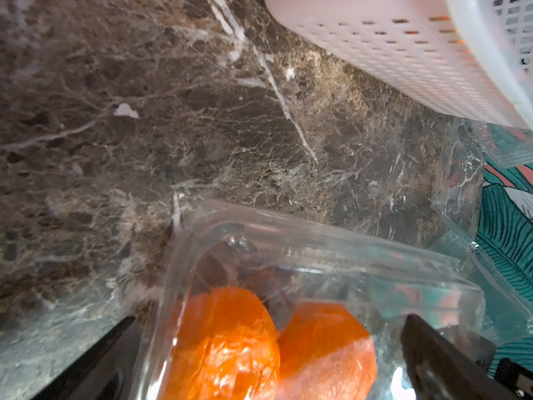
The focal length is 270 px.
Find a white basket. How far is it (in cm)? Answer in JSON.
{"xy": [399, 9], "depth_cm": 9.4}
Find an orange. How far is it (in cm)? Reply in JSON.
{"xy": [224, 356], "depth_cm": 10.7}
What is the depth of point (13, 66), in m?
0.090
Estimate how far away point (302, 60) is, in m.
0.177
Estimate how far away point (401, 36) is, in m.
0.116
